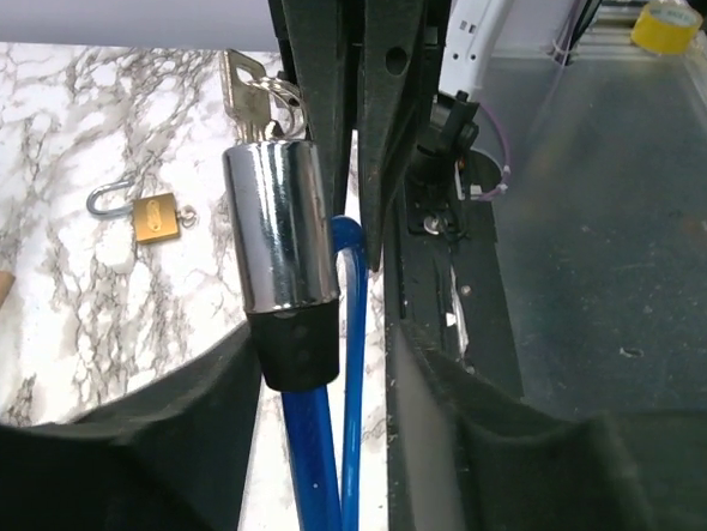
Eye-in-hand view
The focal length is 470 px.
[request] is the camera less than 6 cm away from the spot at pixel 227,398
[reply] no
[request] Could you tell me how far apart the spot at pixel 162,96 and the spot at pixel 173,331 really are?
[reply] Just about 39.4 cm.
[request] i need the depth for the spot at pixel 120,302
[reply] Depth: 54.0 cm.
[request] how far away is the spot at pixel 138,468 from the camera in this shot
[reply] I'd say 6.1 cm.
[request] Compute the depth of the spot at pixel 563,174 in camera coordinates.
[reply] That's 66.5 cm.
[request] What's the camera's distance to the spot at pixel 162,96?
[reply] It's about 71.7 cm away.
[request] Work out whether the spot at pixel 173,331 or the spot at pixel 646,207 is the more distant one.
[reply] The more distant is the spot at pixel 646,207.
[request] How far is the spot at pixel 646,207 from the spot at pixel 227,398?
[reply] It's about 69.6 cm.
